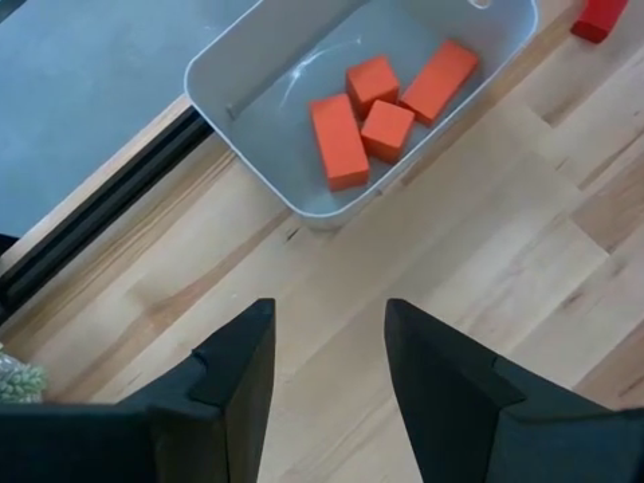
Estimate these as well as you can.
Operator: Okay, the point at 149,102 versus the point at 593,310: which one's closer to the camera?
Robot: The point at 593,310 is in front.
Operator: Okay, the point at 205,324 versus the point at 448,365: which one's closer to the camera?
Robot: The point at 448,365 is in front.
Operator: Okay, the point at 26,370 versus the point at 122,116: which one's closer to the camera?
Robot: The point at 26,370 is in front.
